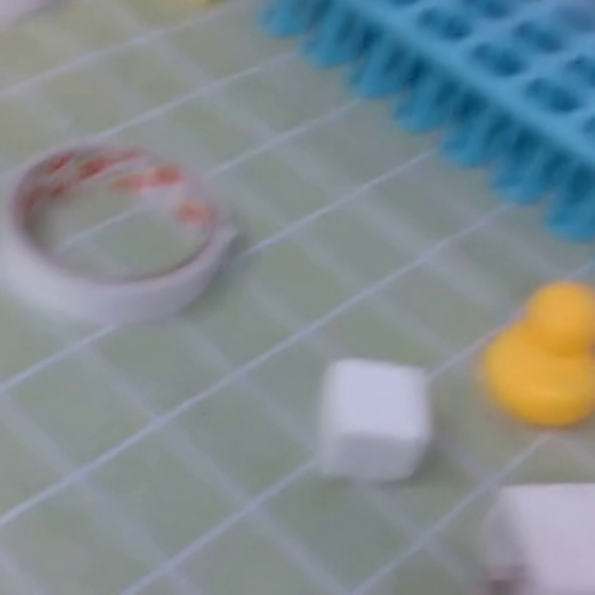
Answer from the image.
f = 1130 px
For the log: distance between the white plug adapter near [588, 558] and the white cube near [377, 421]? Tell me briefly. Straight line: 8.4 centimetres.
Width across the white cube, please. Tell me briefly. About 4.2 centimetres, judging by the image.
